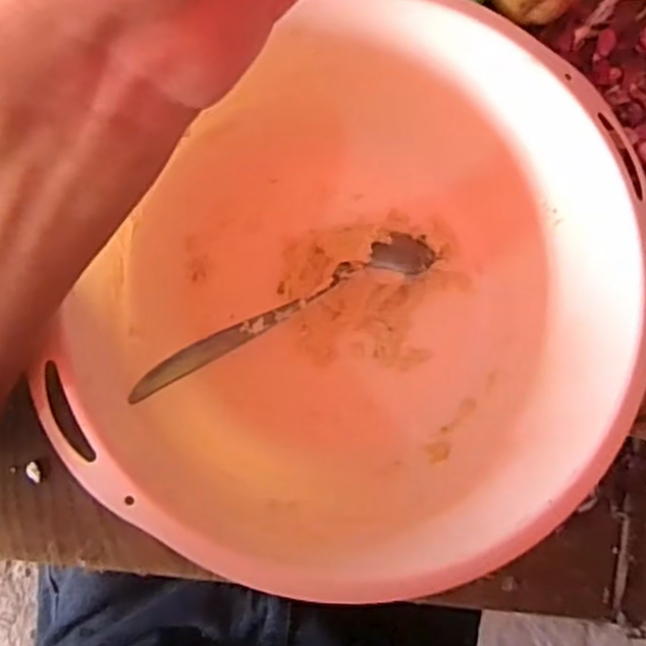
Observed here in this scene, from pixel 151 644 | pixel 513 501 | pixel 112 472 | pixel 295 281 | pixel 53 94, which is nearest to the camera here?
pixel 53 94

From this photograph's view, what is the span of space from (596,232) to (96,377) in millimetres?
222

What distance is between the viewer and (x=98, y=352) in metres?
0.292

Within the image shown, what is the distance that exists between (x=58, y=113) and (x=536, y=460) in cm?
25.0

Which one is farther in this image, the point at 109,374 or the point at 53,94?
the point at 109,374

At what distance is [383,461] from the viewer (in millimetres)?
370

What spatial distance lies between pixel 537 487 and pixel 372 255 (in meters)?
0.128

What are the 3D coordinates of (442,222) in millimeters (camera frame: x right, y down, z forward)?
(65, -54, 391)

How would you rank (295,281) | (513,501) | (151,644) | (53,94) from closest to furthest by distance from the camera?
(53,94)
(513,501)
(295,281)
(151,644)

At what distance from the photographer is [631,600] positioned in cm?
40.5

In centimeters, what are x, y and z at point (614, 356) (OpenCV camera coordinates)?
(12.3, 1.4, 30.9)

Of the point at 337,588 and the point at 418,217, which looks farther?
the point at 418,217

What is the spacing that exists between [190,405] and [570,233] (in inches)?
7.80

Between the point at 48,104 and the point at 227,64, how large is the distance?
3.6 cm

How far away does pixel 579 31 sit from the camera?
40.2 cm

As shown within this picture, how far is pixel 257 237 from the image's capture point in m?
0.385

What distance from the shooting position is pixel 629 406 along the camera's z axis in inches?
11.85

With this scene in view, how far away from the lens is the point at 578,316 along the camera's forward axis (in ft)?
1.089

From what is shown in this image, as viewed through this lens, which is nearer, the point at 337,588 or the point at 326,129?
the point at 337,588

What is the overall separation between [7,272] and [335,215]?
23.1 cm

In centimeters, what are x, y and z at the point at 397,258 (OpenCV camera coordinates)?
(3.7, -3.2, 35.9)

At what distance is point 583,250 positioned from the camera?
32.9cm

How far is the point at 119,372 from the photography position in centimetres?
30.7
